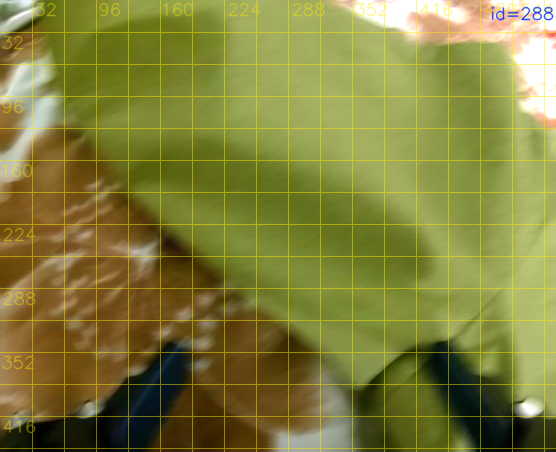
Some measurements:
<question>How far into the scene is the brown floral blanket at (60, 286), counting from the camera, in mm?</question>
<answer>around 110 mm</answer>
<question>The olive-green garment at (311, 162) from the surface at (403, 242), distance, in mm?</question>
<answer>around 49 mm</answer>
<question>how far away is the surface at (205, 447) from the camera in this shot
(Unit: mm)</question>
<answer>around 90 mm</answer>
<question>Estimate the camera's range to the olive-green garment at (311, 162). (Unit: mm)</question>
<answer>around 122 mm</answer>
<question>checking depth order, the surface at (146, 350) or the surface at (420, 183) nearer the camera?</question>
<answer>the surface at (146, 350)</answer>
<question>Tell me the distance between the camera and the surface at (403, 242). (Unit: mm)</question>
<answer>around 116 mm</answer>
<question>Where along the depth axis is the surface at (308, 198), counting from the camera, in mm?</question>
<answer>around 121 mm</answer>
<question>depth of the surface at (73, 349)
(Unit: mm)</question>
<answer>around 100 mm</answer>
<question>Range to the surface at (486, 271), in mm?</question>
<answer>around 120 mm</answer>
